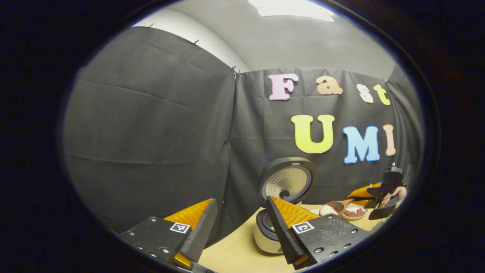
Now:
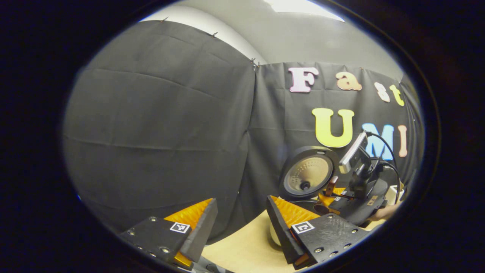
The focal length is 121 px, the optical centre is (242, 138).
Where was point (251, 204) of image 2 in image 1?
[238, 212]
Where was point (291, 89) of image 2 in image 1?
[270, 97]
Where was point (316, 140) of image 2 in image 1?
[297, 148]
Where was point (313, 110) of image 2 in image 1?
[293, 118]
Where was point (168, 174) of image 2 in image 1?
[152, 187]
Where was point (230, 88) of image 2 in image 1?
[209, 98]
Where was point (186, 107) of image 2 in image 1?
[165, 121]
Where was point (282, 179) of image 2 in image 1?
[259, 190]
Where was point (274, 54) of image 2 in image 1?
[255, 61]
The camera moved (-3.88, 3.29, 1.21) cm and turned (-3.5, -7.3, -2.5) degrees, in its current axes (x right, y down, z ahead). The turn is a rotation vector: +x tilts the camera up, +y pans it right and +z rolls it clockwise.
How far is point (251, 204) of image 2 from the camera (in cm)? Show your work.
In image 1: (238, 212)
Lens distortion: too large to triangulate
Estimated depth: about 99.8 cm
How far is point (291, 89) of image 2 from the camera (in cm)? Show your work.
In image 1: (270, 97)
Lens distortion: too large to triangulate
Estimated depth: about 98.8 cm
